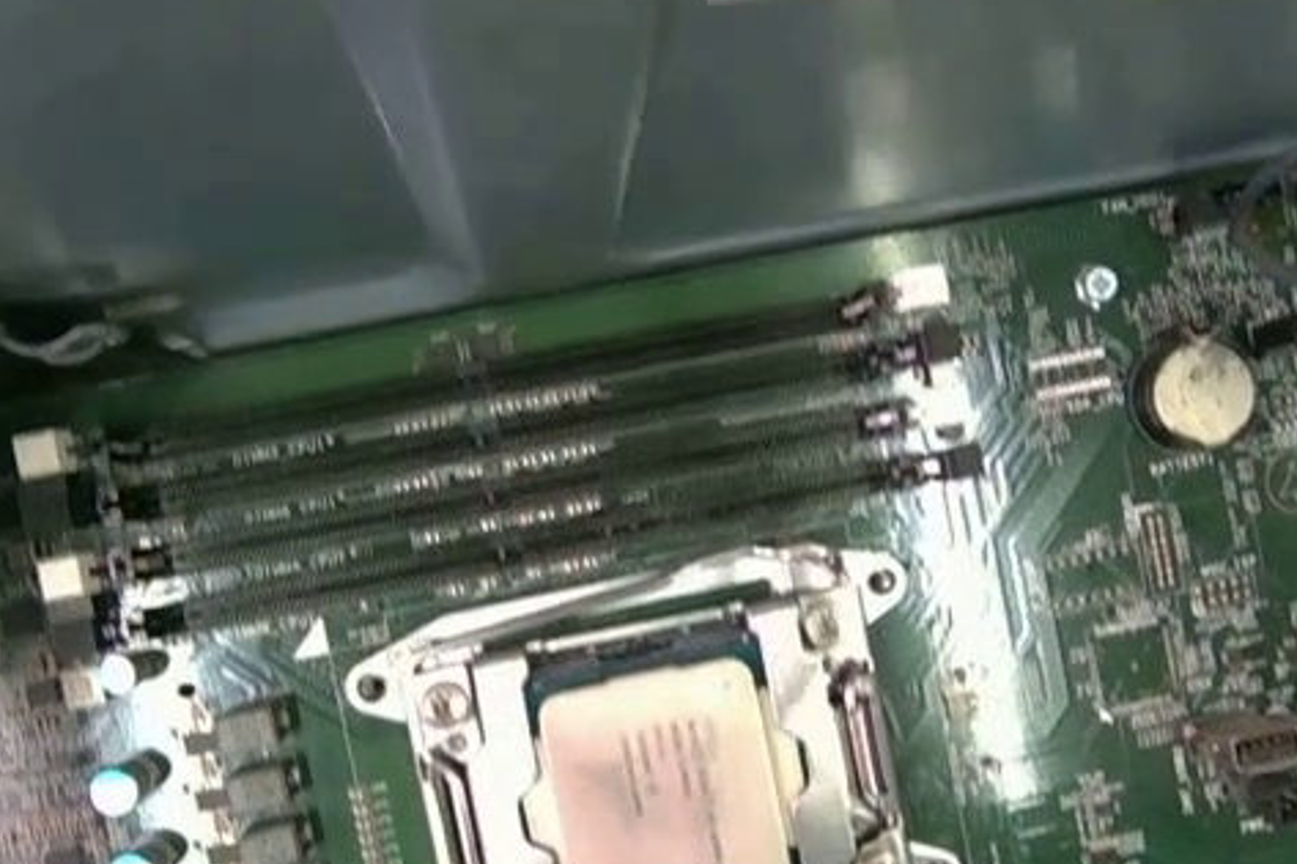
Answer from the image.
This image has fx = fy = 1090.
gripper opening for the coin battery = 2 centimetres
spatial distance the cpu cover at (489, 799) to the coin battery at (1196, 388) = 15 centimetres
